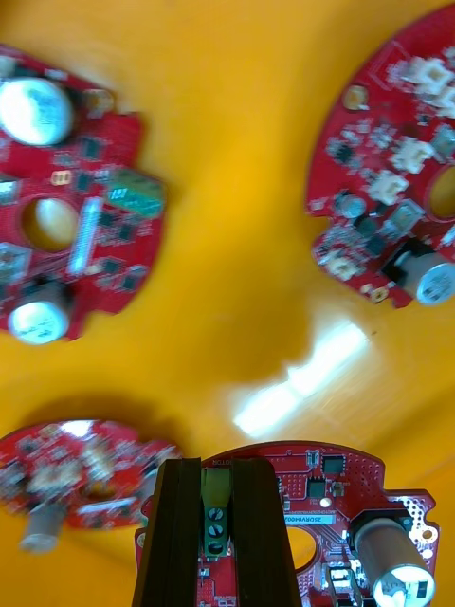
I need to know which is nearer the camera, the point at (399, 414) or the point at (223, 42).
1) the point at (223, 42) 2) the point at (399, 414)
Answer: 1)
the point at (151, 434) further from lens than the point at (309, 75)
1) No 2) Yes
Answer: 2)
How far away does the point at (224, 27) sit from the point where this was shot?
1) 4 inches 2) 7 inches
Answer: 1)
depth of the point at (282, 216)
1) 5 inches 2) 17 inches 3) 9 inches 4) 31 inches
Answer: 1)
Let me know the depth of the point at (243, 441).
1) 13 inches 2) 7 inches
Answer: 2)
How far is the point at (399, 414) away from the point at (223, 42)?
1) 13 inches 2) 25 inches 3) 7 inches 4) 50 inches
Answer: 3)
